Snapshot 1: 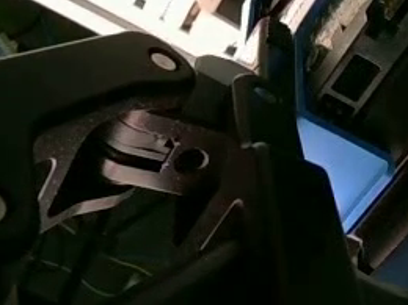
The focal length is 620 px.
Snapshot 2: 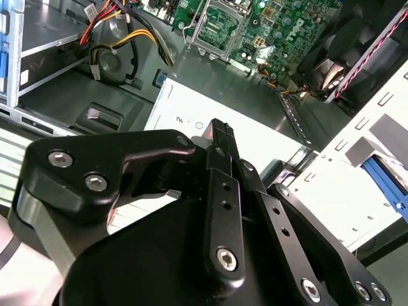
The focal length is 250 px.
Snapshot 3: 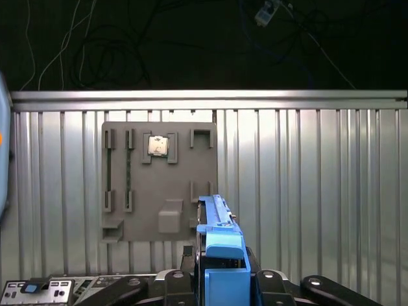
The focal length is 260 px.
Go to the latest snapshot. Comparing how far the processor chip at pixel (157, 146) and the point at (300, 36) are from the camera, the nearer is the processor chip at pixel (157, 146).
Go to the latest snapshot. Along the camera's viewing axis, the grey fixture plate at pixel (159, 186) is 46.3 cm out.
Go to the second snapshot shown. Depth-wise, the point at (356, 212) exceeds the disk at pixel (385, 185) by 15.8 cm.
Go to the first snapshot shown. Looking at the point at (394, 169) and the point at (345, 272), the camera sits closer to the point at (345, 272).
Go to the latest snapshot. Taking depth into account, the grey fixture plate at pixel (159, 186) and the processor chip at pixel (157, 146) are 7.3 cm apart.
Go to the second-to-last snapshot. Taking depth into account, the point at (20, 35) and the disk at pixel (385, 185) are 41.0 cm apart.
